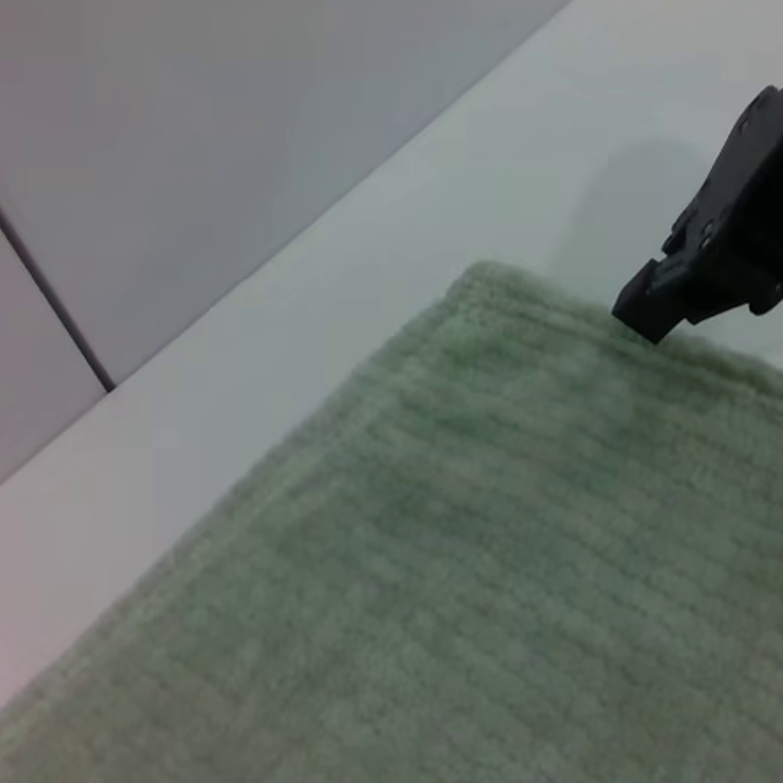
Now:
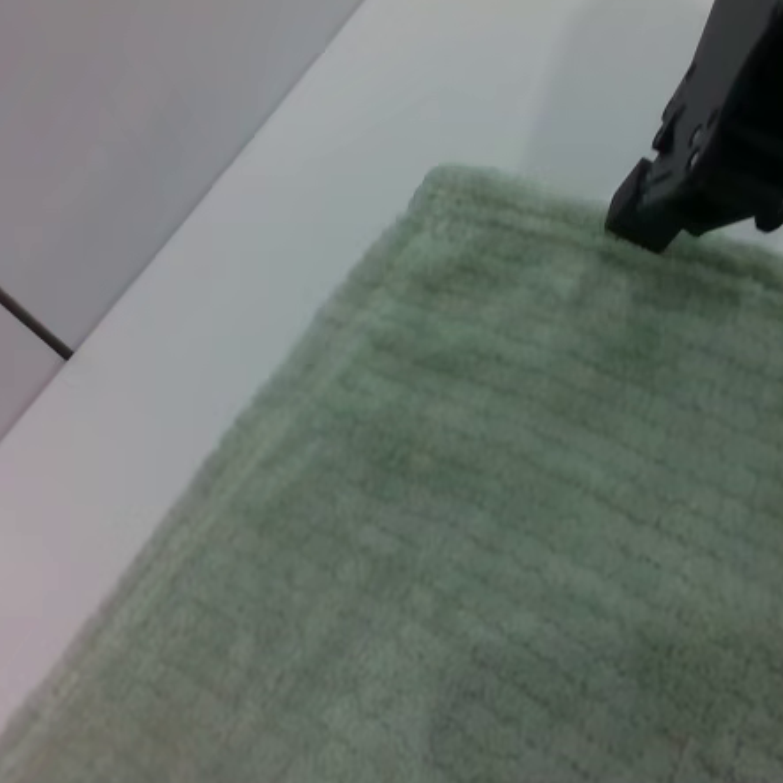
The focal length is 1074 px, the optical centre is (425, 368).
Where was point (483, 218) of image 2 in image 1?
[513, 309]
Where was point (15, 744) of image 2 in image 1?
[17, 719]
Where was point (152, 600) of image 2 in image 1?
[168, 601]
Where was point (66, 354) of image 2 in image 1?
[109, 386]
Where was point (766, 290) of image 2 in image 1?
[759, 394]
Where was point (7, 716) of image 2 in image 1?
[11, 696]
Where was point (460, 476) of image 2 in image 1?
[470, 521]
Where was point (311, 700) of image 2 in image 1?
[310, 701]
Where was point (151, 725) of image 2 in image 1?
[153, 711]
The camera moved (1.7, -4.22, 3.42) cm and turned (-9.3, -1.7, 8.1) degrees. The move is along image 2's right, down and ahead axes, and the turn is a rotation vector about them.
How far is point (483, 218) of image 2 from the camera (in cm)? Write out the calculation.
Same point in image 1: (513, 309)
Lens distortion: small
With the camera's turn undone = (513, 309) rotated by (9.3, 1.7, -8.1) degrees = (526, 117)
Parallax in y = 117 - 218 = -101 px
Pixels from centre = 117 - 368 = -251 px
Depth = (focal length * move down - pixels from centre * move ahead) / parallax = (1074 * (-4.22) - (-251) * 3.42) / (-101) = (-4532.28 - (-858.42)) / (-101) = -3673.86 / (-101) = 36.4 cm
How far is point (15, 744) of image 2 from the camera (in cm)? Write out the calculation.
Same point in image 1: (17, 719)
Lens distortion: small
With the camera's turn undone = (17, 719) rotated by (9.3, 1.7, -8.1) degrees = (108, 580)
Parallax in y = 580 - 744 = -164 px
Pixels from centre = 580 - 368 = 212 px
Depth = (focal length * move down - pixels from centre * move ahead) / parallax = (1074 * (-4.22) - 212 * 3.42) / (-164) = (-4532.28 - 725.04) / (-164) = -5257.32 / (-164) = 32.1 cm
